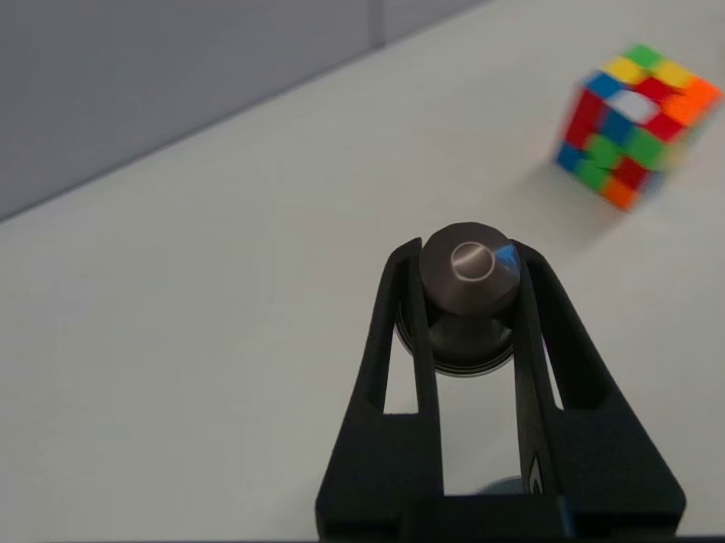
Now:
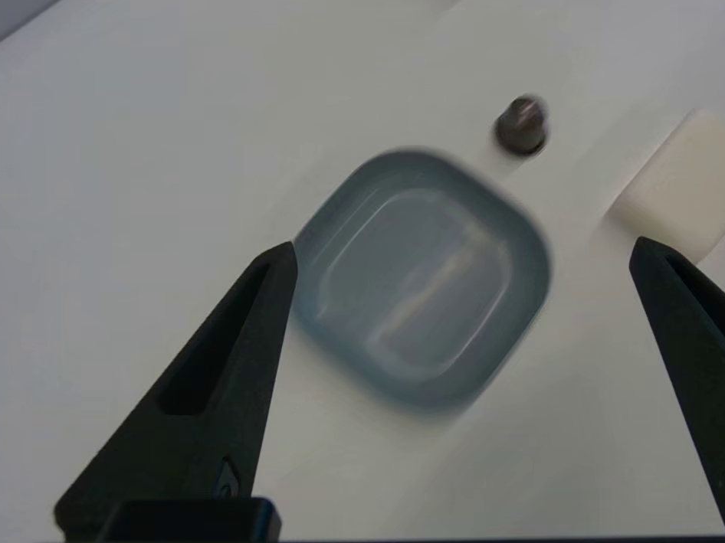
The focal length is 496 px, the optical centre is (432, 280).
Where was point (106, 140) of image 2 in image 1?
[120, 357]
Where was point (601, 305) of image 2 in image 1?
out of view
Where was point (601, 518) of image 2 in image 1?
out of view
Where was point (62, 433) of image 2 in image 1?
out of view
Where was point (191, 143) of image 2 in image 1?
[233, 379]
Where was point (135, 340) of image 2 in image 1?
out of view
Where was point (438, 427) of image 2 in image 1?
out of view
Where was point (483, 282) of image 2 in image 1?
out of view
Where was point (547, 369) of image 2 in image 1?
out of view
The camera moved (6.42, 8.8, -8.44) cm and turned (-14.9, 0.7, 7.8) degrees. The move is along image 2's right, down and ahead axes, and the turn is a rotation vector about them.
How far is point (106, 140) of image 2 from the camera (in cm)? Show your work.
Same point in image 1: (120, 357)
Lens distortion: small
With the camera's turn undone = (120, 357) rotated by (14.9, -0.7, -7.8) degrees = (121, 269)
Parallax in y = 269 - 140 = 129 px
Pixels from centre = 269 - 280 = -11 px
Depth = (focal length * move down - pixels from centre * move ahead) / parallax = (496 * 8.8 - (-11) * (-8.44)) / 129 = (4364.8 - 92.84) / 129 = 4271.96 / 129 = 33.1 cm
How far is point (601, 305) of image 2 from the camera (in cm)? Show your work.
Same point in image 1: out of view, so can't triangulate
Depth: about 29.4 cm
